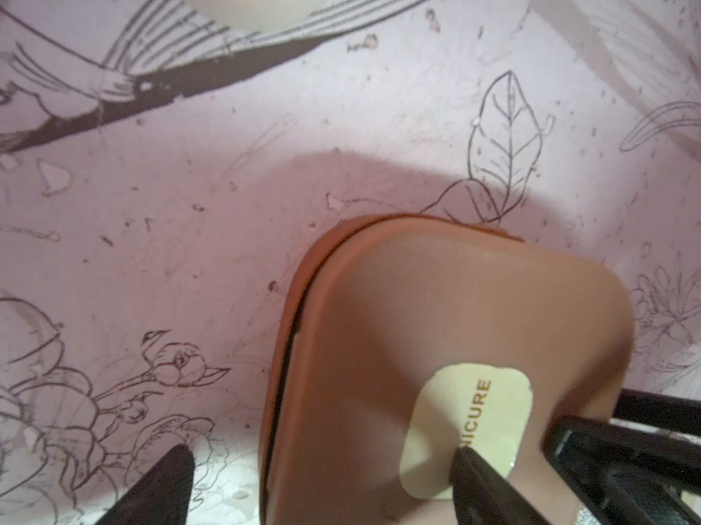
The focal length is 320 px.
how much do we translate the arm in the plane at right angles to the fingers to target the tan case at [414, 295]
right: 2.2 cm and up: 5.0 cm
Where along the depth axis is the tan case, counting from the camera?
~8.0 cm
